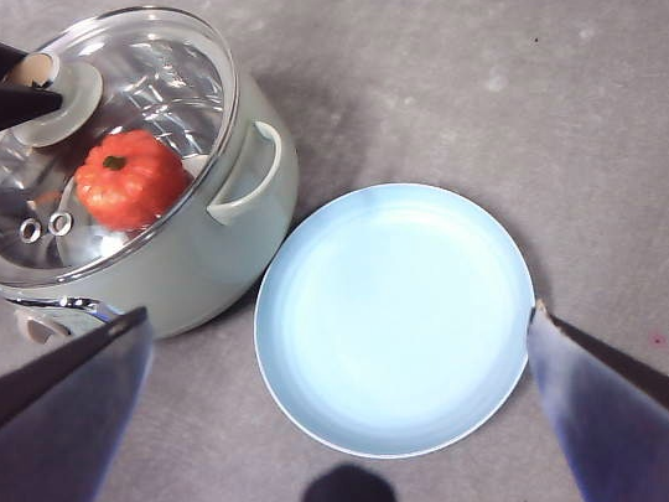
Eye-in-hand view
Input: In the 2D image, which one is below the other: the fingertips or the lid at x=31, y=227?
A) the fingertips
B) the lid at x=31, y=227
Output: A) the fingertips
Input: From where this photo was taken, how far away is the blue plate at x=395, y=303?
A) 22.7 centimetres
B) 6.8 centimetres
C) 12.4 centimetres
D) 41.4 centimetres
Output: D) 41.4 centimetres
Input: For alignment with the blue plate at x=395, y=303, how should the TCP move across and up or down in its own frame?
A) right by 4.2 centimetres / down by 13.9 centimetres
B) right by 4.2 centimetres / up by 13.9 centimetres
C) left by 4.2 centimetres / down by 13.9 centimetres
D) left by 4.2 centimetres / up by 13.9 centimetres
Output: A) right by 4.2 centimetres / down by 13.9 centimetres
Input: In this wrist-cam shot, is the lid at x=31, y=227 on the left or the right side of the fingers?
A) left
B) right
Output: A) left
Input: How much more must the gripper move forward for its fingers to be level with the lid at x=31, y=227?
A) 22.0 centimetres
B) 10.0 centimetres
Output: A) 22.0 centimetres
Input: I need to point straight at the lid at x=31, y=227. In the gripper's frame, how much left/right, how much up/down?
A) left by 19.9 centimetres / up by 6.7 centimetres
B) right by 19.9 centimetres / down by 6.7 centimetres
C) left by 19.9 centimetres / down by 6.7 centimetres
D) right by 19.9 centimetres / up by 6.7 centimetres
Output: C) left by 19.9 centimetres / down by 6.7 centimetres
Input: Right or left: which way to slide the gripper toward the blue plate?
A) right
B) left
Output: A) right
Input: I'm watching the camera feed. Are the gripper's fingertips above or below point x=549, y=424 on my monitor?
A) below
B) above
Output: B) above
